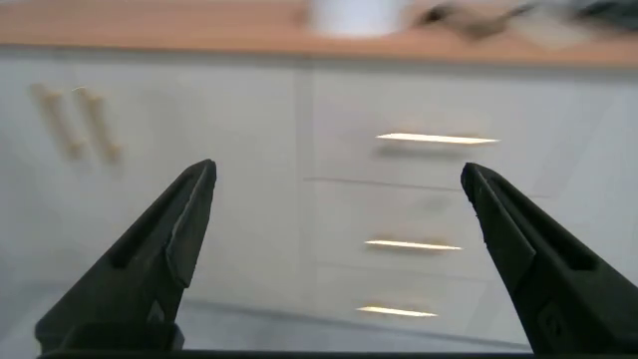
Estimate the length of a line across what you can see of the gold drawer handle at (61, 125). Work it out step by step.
Actual size ≈ 14.1 cm
Edge pixels: (41, 84), (77, 156)
Size in pixels = √((77 − 41)² + (156 − 84)²) = 80 px
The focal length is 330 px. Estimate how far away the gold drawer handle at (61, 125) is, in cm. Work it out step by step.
Distance = focal length × actual size ÷ size in pixels = 330 × 14.1 ÷ 80 = 58.2 cm
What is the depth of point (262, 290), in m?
0.839
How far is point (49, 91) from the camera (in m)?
0.559
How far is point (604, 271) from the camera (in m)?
0.076
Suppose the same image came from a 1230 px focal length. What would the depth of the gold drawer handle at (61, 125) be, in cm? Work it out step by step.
Distance = focal length × actual size ÷ size in pixels = 1230 × 14.1 ÷ 80 = 216.8 cm
